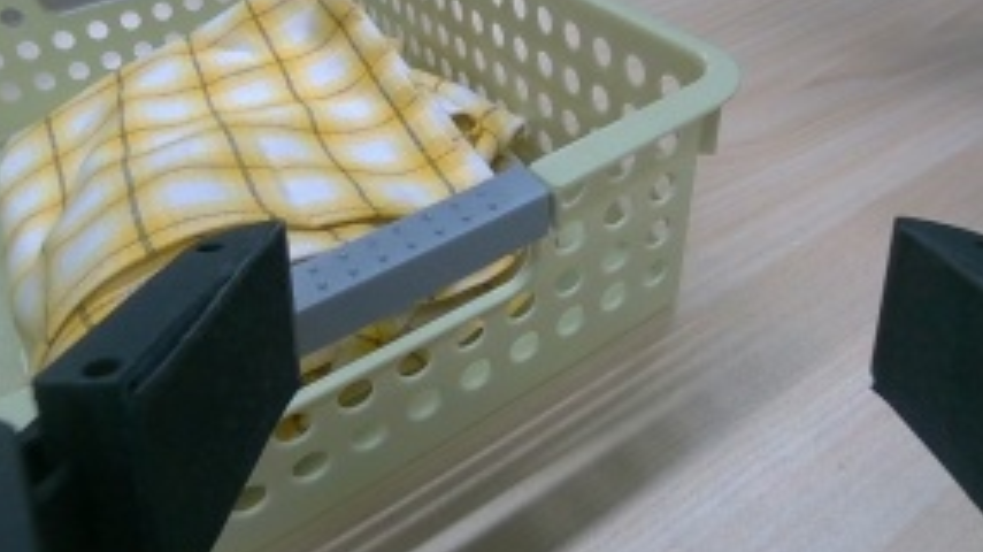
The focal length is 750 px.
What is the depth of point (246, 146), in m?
0.225
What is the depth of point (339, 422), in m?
0.169
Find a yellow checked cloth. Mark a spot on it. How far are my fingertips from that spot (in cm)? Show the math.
Where the fingertips would meet: at (591, 253), depth: about 11.4 cm
Yellow checked cloth: at (277, 122), depth: about 24.8 cm
Ahead = object depth - fingertip depth = 24.8 - 11.4 = 13.4 cm
Right of the fingertips: about -9.2 cm
Down from the fingertips: about -3.5 cm
Distance = sqrt(ahead^2 + right^2 + down^2) = sqrt(13.4^2 + (-9.2)^2 + (-3.5)^2) = 16.6 cm
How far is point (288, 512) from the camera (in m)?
0.176
